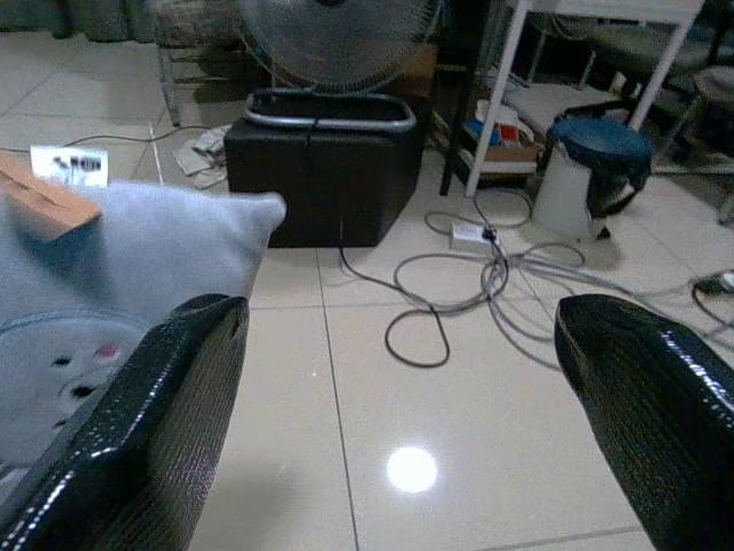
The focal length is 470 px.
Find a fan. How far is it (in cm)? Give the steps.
Pixel: (325, 46)
Opposite edges: (250, 47), (419, 47)
Apparent size = 419 − 250 = 169 px
True size ≈ 37.3 cm
Distance from the camera = focal length × true size ÷ apparent size = 470 × 37.3 ÷ 169 = 103.7 cm
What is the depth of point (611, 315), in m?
0.085
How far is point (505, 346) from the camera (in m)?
1.001
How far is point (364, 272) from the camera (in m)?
1.149
